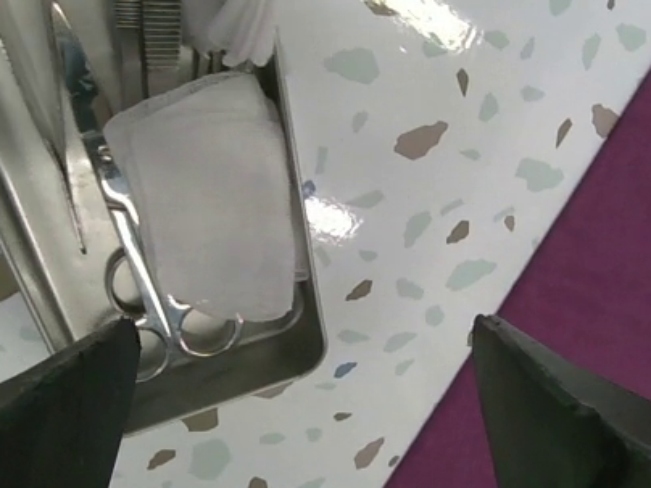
(1) If I'm looking through this camera, how far away is pixel (646, 369)? Roughly is fine.
Solution: about 36 cm
(2) Could you tell me how far apart pixel (614, 487) and pixel (646, 369) really are? Roughly is fine.
Solution: about 32 cm
(3) What's the z-distance of pixel (477, 0) from the camera? Roughly is fine.
Solution: about 22 cm
(4) Work out how far pixel (543, 392) is from the camera's viewpoint. Roughly is fine.
Solution: about 10 cm
